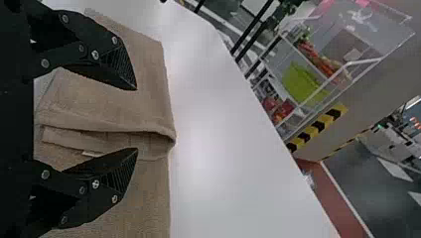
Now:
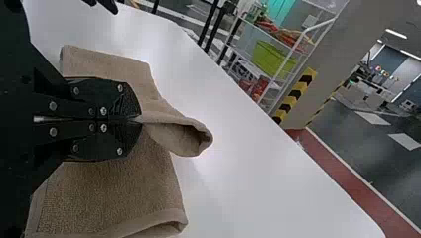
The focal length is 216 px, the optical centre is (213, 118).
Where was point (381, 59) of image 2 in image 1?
[418, 111]
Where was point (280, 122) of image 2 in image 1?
[295, 150]
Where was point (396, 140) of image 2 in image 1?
[416, 200]
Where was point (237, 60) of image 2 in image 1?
[267, 77]
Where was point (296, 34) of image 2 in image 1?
[336, 65]
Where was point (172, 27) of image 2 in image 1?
[209, 29]
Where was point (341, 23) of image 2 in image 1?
[386, 64]
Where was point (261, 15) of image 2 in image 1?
[303, 37]
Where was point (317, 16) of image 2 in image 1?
[362, 51]
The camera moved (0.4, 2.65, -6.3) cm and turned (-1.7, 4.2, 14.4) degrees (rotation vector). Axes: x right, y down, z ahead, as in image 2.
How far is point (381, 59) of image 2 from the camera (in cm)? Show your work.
Match in image 1: (418, 111)
Lens distortion: small
Corrected for the turn = (418, 111) rotated by (1.7, -4.2, -14.4) degrees = (383, 59)
Shift in x = 383 - 381 = 2 px, too small to triangulate
Depth by eye ≈ 866.3 cm
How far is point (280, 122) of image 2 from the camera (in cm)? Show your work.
Match in image 1: (295, 150)
Lens distortion: small
Corrected for the turn = (295, 150) rotated by (1.7, -4.2, -14.4) degrees = (282, 124)
Shift in x = 282 - 280 = 2 px, too small to triangulate
Depth by eye ≈ 258.1 cm
